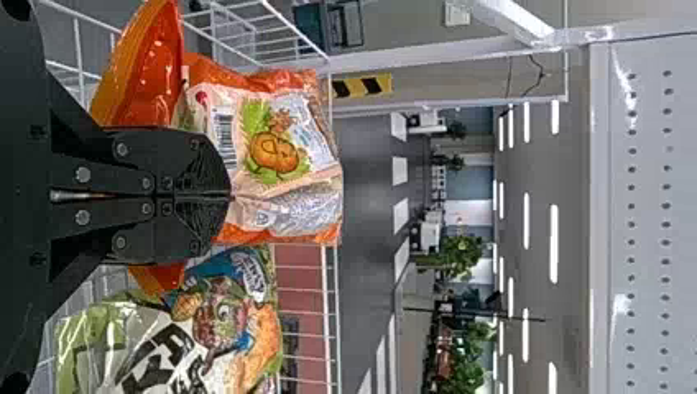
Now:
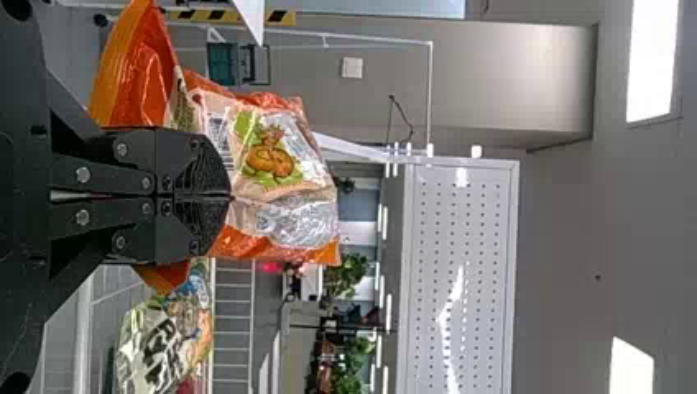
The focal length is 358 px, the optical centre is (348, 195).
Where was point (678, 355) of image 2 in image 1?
out of view
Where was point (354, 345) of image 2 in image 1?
[472, 330]
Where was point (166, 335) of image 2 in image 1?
[170, 354]
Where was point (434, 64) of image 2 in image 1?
out of view
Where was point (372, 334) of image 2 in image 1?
[492, 319]
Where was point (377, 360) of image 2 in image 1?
[499, 347]
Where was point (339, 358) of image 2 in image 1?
[457, 343]
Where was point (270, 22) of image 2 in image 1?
out of view
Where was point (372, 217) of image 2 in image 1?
[486, 195]
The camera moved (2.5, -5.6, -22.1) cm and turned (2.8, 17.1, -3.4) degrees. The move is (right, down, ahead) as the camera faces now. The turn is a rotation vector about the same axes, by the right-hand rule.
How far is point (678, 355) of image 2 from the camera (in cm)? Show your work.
Match in image 1: out of view, so can't triangulate
Depth ≈ 159.0 cm
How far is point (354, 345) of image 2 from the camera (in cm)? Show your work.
Match in image 1: (472, 330)
Lens distortion: small
Corrected for the turn = (472, 330) rotated by (-2.8, -17.1, 3.4) degrees = (354, 347)
Disparity in y = 347 - 345 = 2 px, too small to triangulate
Depth ≈ 679.2 cm
